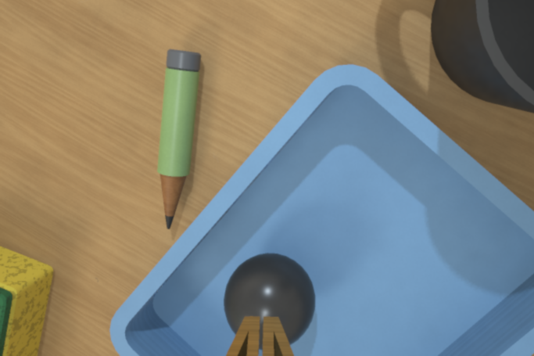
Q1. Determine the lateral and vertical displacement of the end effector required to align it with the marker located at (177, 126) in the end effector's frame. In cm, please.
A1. You'd go 4.2cm to the left and 2.6cm up.

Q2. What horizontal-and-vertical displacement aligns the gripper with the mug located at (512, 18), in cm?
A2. 10.5cm to the right and 7.6cm up, roughly.

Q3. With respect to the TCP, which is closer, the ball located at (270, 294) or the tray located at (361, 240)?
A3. Closest is the ball.

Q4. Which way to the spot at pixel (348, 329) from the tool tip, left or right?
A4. Right!

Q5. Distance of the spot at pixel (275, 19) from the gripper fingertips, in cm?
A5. approx 14.3cm

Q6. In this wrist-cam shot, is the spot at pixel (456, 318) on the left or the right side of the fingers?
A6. Should be right.

